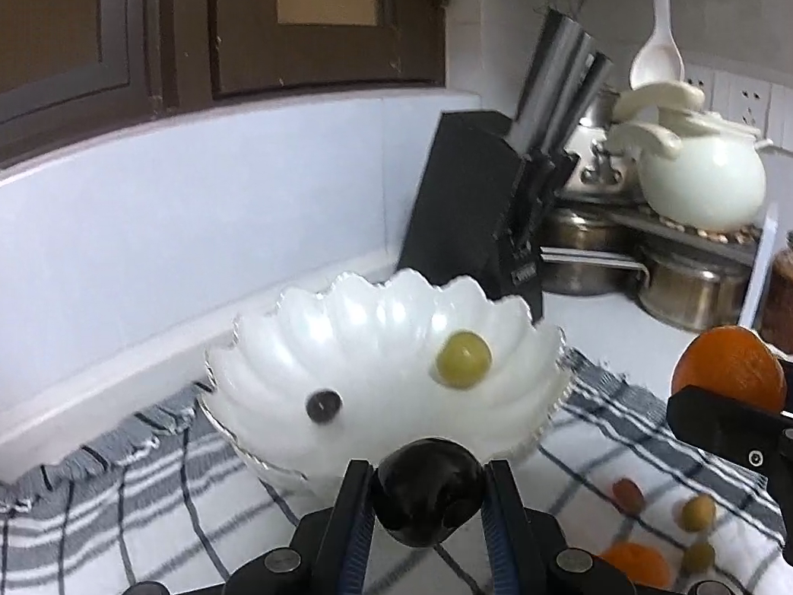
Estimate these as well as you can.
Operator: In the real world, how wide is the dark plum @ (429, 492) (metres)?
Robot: 0.028
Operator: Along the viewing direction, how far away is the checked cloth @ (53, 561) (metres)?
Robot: 0.237
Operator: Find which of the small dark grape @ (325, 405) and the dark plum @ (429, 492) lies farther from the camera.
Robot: small dark grape
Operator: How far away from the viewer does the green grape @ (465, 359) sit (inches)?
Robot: 15.3
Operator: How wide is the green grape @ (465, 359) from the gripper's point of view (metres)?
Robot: 0.044
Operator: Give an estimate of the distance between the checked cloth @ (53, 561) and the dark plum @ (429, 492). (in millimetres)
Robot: 329
